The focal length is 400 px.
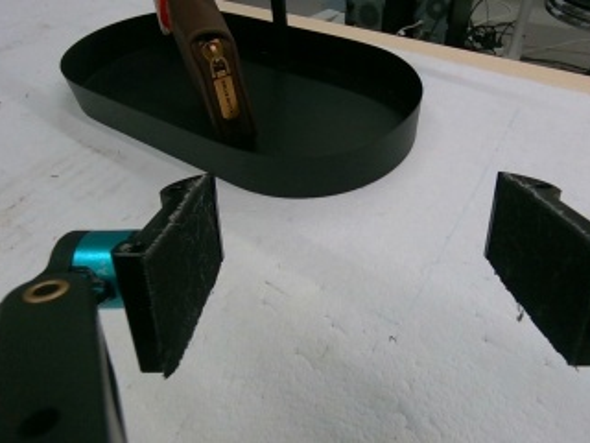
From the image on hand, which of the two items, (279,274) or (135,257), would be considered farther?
(279,274)

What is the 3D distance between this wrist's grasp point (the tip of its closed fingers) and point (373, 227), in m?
0.103

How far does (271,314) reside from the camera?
181 millimetres

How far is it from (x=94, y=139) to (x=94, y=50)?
0.378ft

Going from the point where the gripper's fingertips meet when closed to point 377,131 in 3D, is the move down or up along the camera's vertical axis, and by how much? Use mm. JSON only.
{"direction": "up", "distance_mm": 67}

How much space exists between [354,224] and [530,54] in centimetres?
186.5

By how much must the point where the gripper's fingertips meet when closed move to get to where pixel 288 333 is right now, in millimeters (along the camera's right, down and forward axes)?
(-19, 42, 62)

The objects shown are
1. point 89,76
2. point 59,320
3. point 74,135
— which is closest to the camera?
point 59,320

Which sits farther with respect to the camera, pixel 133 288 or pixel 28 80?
pixel 28 80

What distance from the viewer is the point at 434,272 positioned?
0.188 meters

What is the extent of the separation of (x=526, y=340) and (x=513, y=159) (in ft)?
0.410

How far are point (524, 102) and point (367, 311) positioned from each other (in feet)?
0.703

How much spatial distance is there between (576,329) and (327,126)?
226 millimetres

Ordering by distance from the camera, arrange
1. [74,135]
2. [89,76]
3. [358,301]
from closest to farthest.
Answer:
[358,301] → [74,135] → [89,76]

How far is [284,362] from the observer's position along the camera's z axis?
0.165 m

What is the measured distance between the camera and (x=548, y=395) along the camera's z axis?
144 mm

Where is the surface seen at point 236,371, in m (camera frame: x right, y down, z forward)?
(-0.023, 0.061, 0.165)

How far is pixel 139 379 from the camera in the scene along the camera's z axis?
0.547 feet

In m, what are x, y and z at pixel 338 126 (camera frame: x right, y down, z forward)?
(0.031, -0.067, 0.279)

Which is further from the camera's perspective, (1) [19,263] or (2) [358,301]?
(1) [19,263]

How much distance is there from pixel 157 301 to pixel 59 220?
19.6cm

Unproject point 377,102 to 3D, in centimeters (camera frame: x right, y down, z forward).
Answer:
(6.2, -8.9, 29.6)

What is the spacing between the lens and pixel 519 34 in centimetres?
144.8

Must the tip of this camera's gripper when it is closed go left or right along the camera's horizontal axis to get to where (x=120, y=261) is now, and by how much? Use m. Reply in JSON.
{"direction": "left", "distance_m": 0.047}

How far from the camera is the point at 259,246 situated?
210mm

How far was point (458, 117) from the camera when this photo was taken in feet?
0.906

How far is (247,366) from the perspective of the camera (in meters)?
0.166
